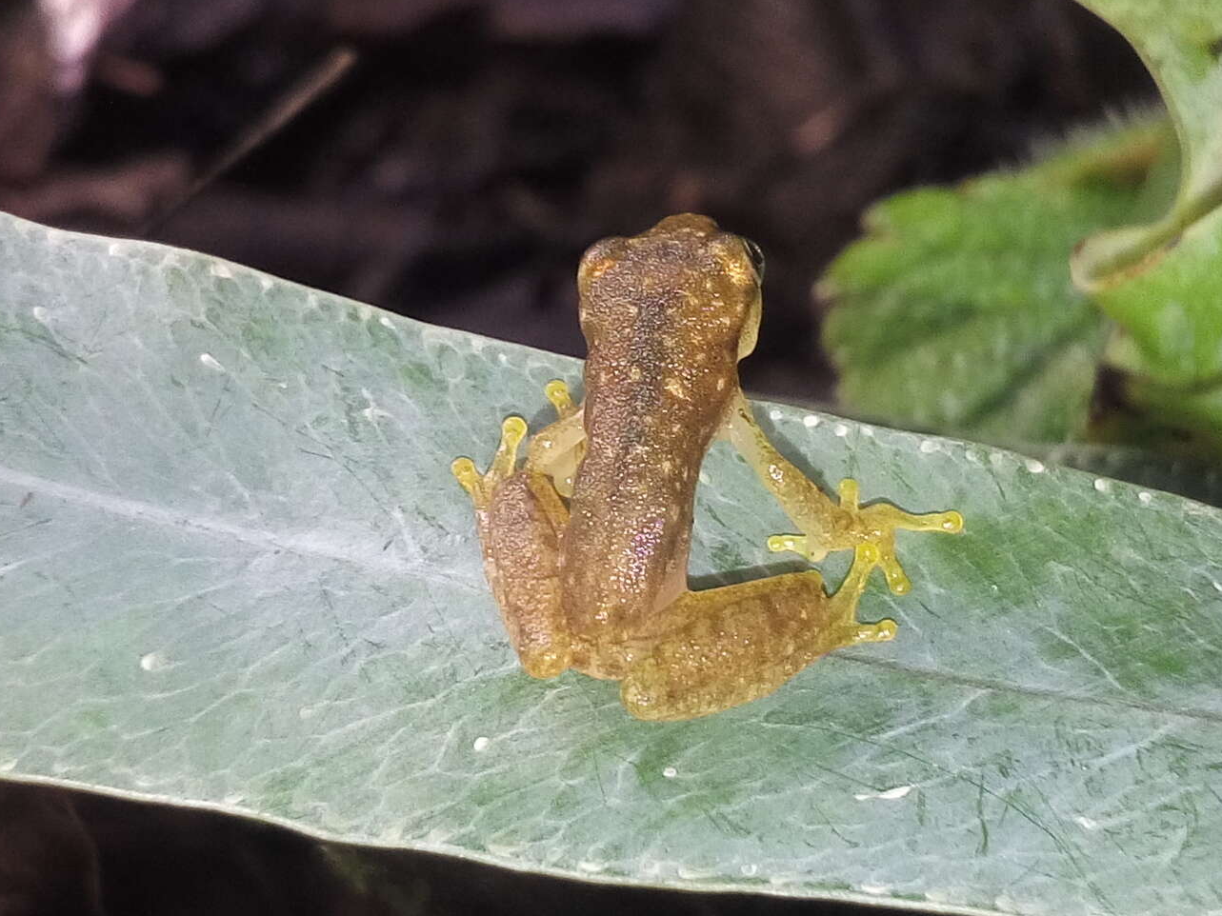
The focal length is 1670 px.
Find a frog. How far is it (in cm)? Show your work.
Pixel: (645, 482)
Opposite edges: (629, 236), (699, 716)
Apparent size = √((699 − 629)² + (716 − 236)²) = 485 px
Physical size ≈ 2.8 cm
Distance from the camera = focal length × physical size / apparent size = 1670 × 2.8 / 485 = 9.6 cm
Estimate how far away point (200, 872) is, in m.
0.116
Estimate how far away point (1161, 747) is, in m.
0.080
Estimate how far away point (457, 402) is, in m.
0.088
